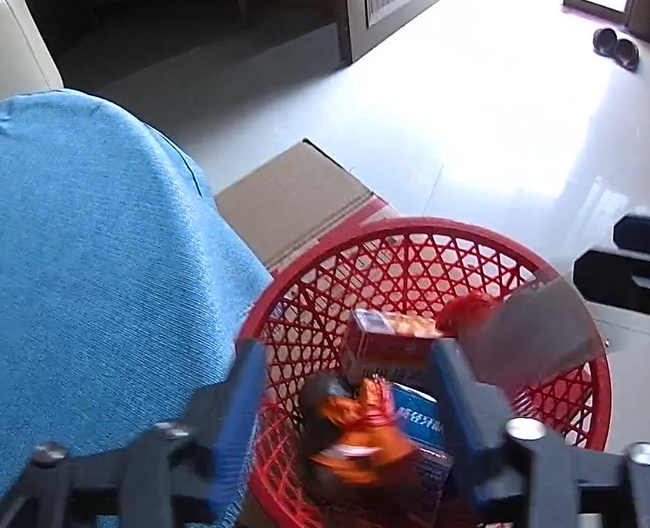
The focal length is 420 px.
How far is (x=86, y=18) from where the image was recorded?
1.941m

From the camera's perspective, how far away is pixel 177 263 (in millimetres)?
244

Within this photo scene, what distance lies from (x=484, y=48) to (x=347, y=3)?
583 mm

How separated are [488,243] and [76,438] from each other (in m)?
0.294

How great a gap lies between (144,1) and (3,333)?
247.1cm

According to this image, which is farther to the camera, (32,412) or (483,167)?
(483,167)

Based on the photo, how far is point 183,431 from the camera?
8.0 centimetres

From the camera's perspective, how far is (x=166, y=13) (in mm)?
1877

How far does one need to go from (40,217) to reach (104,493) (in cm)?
30.1

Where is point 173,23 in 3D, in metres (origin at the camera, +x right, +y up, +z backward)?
(-0.784, 1.202, -1.795)

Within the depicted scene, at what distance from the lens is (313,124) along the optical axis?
4.012 feet

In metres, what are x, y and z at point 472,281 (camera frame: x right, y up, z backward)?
(0.118, -0.015, -0.323)

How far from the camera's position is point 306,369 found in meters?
0.338

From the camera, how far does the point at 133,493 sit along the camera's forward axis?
6.1 centimetres

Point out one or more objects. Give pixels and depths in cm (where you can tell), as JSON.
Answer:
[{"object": "blue packet", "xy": [421, 423], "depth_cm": 26.4}, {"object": "cardboard box", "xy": [297, 196], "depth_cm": 49.1}, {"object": "blue cloth", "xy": [22, 292], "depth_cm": 24.8}, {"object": "greyish blurred sheet", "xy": [531, 334]}, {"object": "red mesh basket", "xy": [573, 430]}, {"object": "orange wrapper", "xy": [363, 434], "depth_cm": 24.2}]

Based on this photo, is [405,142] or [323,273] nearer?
[323,273]

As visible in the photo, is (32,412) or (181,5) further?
(181,5)

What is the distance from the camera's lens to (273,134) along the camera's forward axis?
121.9cm
